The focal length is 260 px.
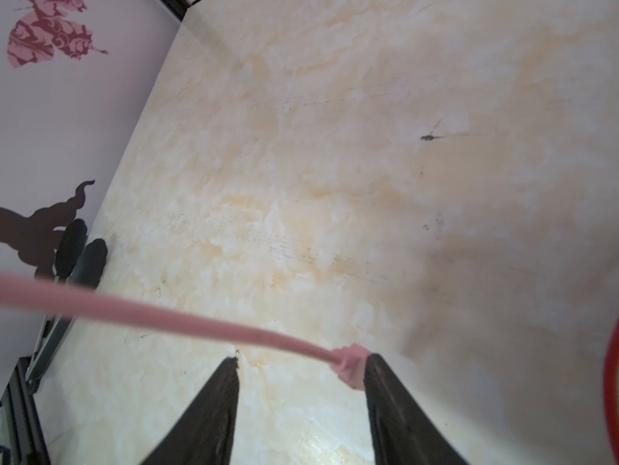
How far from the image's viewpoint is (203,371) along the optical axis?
22.6 centimetres

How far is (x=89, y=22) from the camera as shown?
448 millimetres

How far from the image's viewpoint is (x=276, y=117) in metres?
0.267

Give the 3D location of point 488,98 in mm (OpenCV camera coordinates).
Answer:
(111, -78, 163)

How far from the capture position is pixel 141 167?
0.414 metres

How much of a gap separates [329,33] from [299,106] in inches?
3.14

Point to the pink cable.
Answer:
(180, 320)

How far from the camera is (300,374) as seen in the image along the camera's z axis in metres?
0.180

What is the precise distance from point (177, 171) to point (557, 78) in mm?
377

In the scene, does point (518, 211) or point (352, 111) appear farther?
point (352, 111)

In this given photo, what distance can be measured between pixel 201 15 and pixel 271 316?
53.6cm

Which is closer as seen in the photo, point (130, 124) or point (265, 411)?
point (265, 411)

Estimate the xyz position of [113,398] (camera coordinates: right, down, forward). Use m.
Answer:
(-0.214, 0.169, 0.284)

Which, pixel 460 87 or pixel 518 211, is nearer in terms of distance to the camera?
pixel 518 211

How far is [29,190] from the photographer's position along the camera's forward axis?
43.6 cm

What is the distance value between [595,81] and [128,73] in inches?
26.95

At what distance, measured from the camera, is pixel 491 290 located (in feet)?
0.453

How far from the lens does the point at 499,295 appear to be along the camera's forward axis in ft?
0.446
